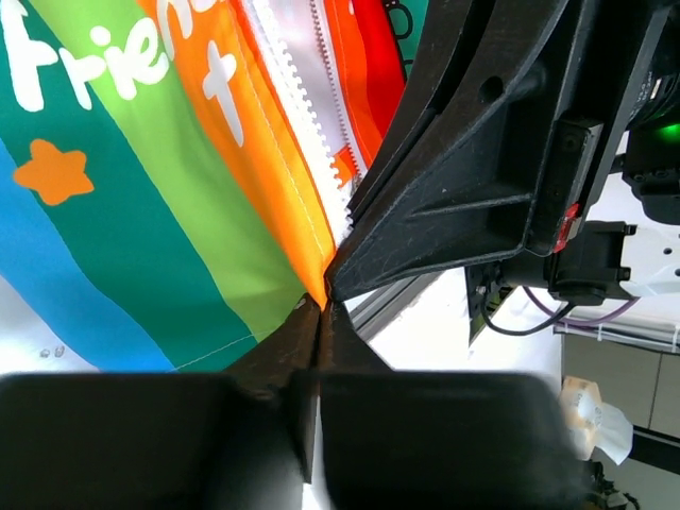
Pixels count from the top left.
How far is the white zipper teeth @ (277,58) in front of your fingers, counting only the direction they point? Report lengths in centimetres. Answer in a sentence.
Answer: The remaining forward travel before the fingers are even with the white zipper teeth @ (277,58) is 4.7 cm.
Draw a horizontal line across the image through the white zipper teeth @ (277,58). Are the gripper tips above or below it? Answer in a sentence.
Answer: In the image, the gripper tips are below the white zipper teeth @ (277,58).
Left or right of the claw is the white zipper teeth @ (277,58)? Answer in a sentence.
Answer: Measured against the claw, the white zipper teeth @ (277,58) lies left.
